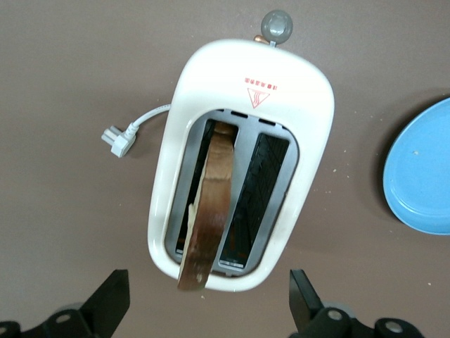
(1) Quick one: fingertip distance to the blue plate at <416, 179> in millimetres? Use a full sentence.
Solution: The distance from the fingertips to the blue plate at <416, 179> is 352 mm.
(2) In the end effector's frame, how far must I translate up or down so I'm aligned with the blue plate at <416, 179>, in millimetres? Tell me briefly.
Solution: The gripper should go 33 mm up.
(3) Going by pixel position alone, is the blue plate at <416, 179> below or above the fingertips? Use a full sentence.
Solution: The blue plate at <416, 179> appears above the fingertips in the 2D image.
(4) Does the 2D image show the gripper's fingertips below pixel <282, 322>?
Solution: No.
